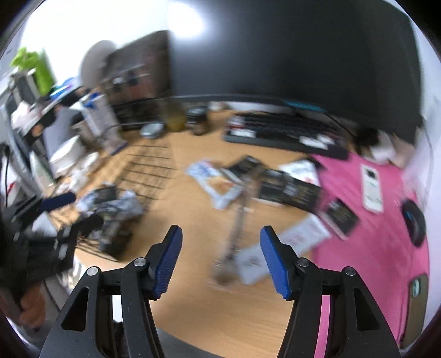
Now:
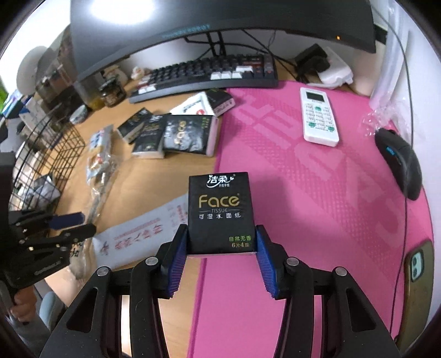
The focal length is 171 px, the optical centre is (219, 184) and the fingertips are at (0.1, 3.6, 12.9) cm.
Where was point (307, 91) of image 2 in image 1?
[367, 169]
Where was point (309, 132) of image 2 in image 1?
[366, 202]
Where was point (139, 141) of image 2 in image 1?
[263, 190]
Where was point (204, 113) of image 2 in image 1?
[313, 183]
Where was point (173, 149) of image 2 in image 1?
[292, 204]
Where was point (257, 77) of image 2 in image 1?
[335, 150]
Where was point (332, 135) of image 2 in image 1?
[379, 206]
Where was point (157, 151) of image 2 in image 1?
[279, 203]
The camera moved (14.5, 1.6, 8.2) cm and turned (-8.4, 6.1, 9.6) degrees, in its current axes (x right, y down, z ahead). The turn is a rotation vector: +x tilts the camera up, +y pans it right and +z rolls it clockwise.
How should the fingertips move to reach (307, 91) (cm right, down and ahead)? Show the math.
Same point in image 1: (367, 169)
Lens distortion: too large to triangulate
Depth by eye: about 20.7 cm
Right of the camera: about 13.5 cm
Down from the camera: about -14.2 cm
From the fingertips = (right, down, depth) - fingertips = (13.5, -14.2, 20.7) - (0.1, 3.6, 12.9) = (13.4, -17.8, 7.8) cm
Between the fingers? no
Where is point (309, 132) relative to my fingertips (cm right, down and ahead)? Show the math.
Same point in image 1: (366, 202)
Lens distortion: too large to triangulate
Depth by eye: about 17.0 cm
Right of the camera: about 10.3 cm
Down from the camera: about -6.0 cm
From the fingertips = (right, down, depth) - fingertips = (10.3, -6.0, 17.0) - (0.1, 3.6, 12.9) = (10.2, -9.6, 4.1) cm
Between the fingers? no
